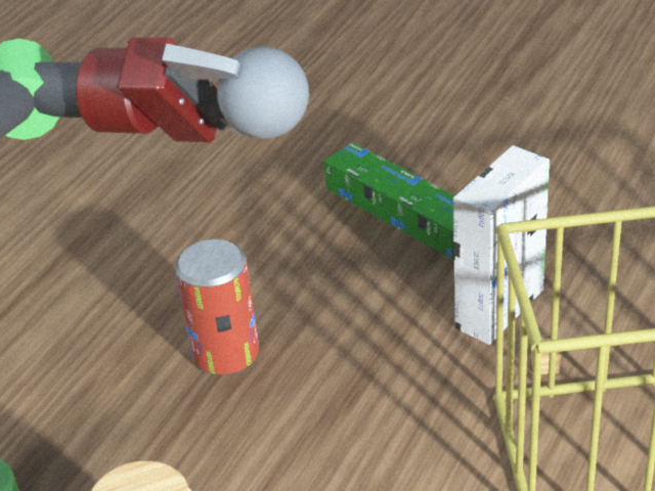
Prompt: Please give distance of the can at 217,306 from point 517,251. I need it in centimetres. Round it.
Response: 29 cm.

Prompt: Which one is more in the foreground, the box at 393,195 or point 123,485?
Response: Point 123,485.

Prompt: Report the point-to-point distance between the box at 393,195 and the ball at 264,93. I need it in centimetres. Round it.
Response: 48 cm.

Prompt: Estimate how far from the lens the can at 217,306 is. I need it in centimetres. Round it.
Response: 118 cm.

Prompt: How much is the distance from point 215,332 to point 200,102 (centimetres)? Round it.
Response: 31 cm.

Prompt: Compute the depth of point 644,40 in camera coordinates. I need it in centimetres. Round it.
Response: 165 cm.

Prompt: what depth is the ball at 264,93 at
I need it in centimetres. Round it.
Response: 91 cm.

